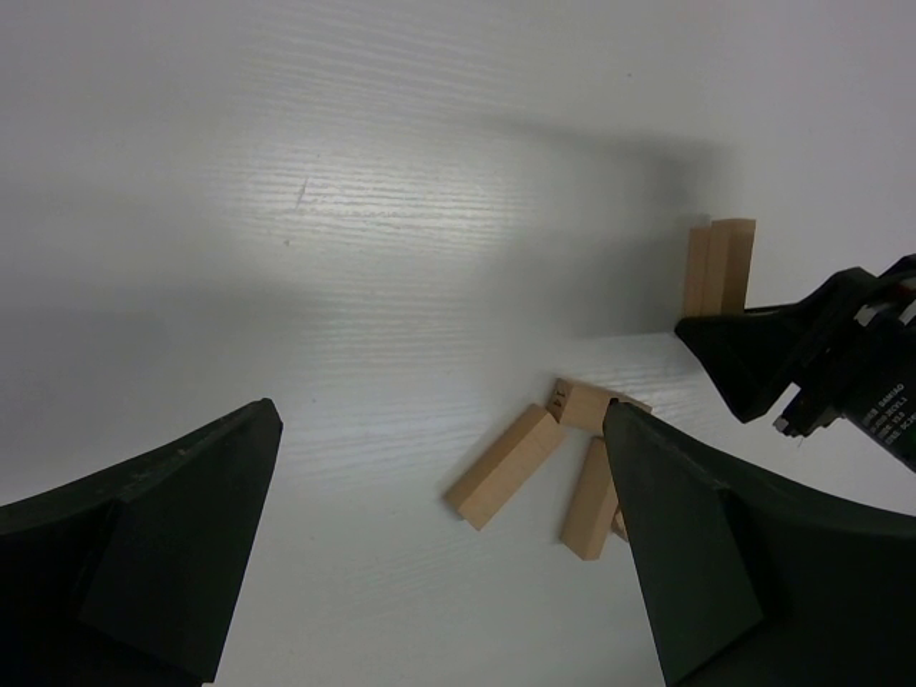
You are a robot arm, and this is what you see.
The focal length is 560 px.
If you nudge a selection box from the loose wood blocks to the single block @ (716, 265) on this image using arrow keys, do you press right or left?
right
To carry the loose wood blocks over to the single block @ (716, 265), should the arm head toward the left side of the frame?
no
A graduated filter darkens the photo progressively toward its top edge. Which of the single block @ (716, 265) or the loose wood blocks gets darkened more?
the single block
